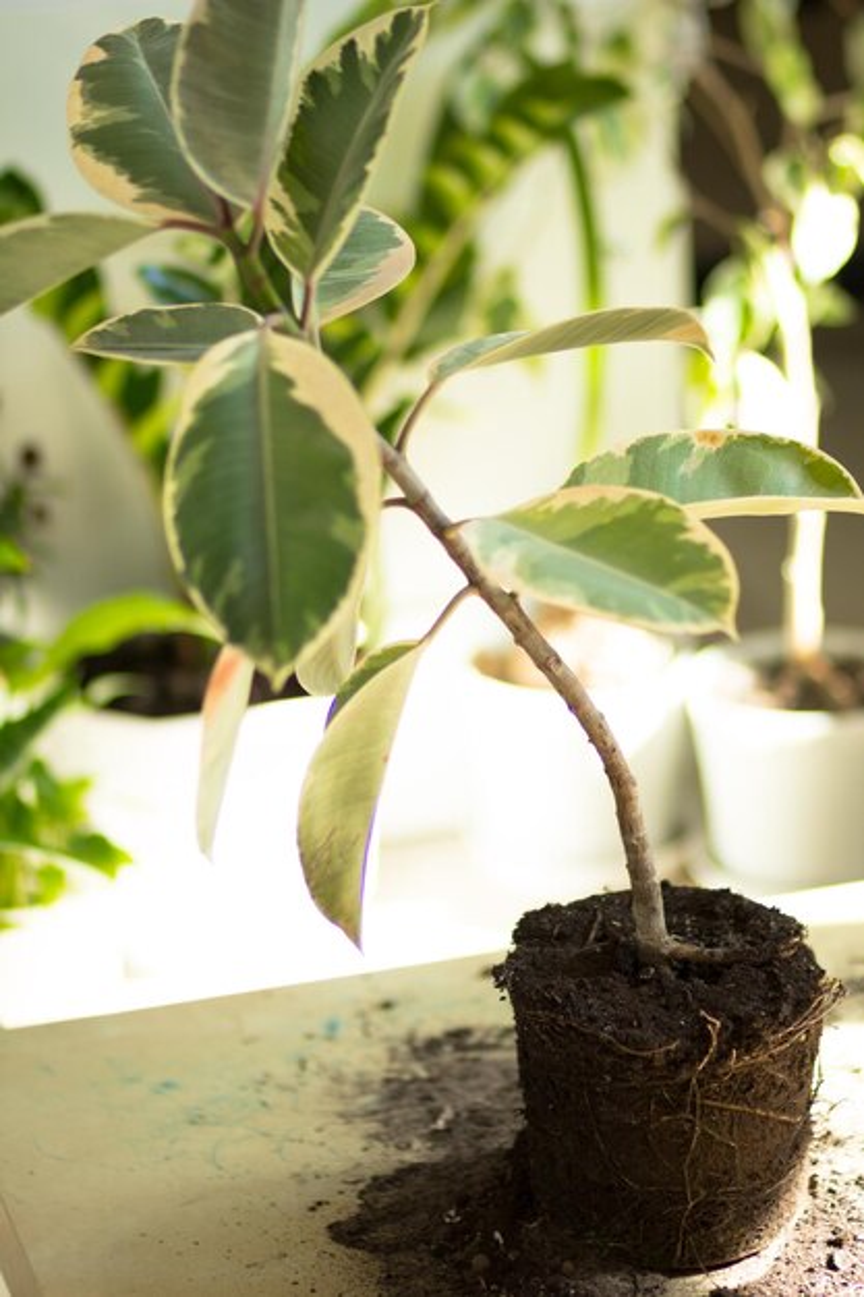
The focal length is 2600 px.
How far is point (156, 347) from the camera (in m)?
1.03
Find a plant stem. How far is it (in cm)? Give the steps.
Position in the image: (570, 695)
Edge pixels: (380, 438), (678, 952)
Size in pixels = √((678 − 380)² + (952 − 438)²) = 594 px
Actual size ≈ 23.9 cm
Depth = focal length × actual size / size in pixels = 2600 × 23.9 / 594 = 104.6 cm
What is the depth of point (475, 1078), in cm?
124.1
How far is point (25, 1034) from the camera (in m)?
1.27
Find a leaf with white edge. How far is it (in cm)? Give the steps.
Position in the image: (270, 496)
Edge pixels: (266, 330), (274, 678)
Size in pixels = √((274 − 266)² + (678 − 330)²) = 348 px
Actual size ≈ 12.0 cm
Depth = focal length × actual size / size in pixels = 2600 × 12.0 / 348 = 89.7 cm
